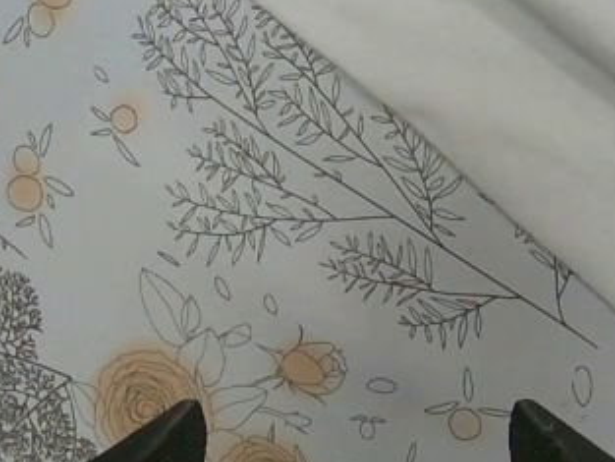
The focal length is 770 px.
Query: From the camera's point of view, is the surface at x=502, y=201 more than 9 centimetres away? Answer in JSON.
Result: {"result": true}
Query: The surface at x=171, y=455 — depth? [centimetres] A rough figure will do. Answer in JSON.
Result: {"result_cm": 12}
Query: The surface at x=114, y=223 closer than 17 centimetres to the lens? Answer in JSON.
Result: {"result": false}
